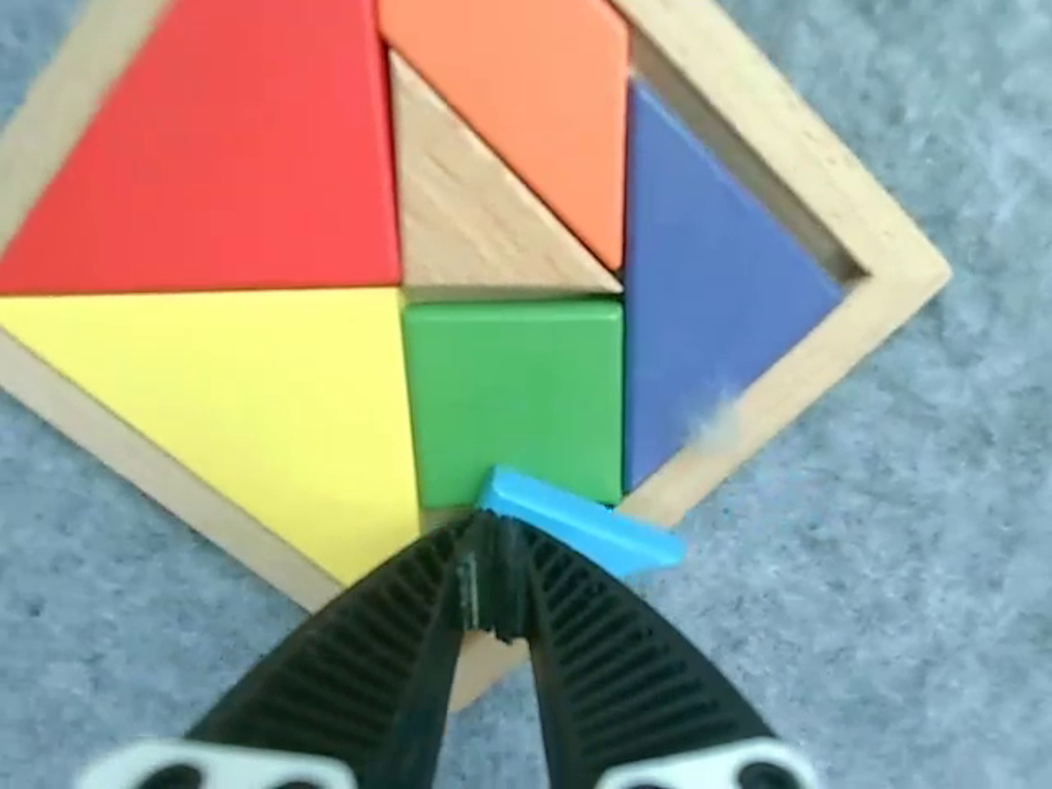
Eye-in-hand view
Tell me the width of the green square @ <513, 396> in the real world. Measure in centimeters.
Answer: I'd say 3.4cm.
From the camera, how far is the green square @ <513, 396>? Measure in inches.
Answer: Its depth is about 4.6in.
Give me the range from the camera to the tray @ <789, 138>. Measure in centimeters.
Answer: Roughly 10.0cm.
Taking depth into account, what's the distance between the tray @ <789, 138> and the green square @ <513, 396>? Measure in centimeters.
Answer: About 5.4cm, straight-line.
